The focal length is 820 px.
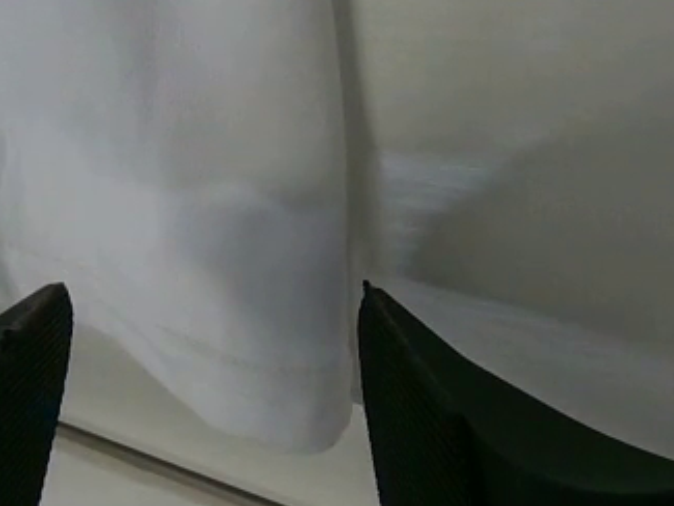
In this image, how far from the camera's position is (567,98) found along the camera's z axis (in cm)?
12.1

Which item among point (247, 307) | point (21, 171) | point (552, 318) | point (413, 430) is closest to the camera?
point (413, 430)

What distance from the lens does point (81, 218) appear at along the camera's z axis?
0.615 ft

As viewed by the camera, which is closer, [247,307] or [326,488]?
[247,307]

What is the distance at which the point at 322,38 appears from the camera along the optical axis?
13.4cm

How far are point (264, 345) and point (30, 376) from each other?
0.203ft

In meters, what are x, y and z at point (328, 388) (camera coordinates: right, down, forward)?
(-0.002, 0.028, 0.173)

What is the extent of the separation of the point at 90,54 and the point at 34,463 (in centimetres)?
8.1

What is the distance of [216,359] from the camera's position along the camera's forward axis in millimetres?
180

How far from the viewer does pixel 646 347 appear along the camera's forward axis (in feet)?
0.460

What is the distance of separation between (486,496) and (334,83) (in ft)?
0.275

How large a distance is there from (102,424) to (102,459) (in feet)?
0.043

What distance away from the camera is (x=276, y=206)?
15.4 centimetres

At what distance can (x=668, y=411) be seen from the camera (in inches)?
5.74

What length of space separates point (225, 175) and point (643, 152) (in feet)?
0.245

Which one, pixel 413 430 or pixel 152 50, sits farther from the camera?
pixel 152 50

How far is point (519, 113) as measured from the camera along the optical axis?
0.126 meters

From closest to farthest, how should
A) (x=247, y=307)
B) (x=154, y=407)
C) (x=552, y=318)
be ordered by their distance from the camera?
(x=552, y=318) < (x=247, y=307) < (x=154, y=407)

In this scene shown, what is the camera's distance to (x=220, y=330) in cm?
17.5

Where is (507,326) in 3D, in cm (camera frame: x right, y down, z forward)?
(3.0, 1.3, 15.2)

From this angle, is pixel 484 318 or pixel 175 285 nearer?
pixel 484 318

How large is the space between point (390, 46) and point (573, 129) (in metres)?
0.031

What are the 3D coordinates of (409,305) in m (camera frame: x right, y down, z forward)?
(0.014, 0.010, 0.162)
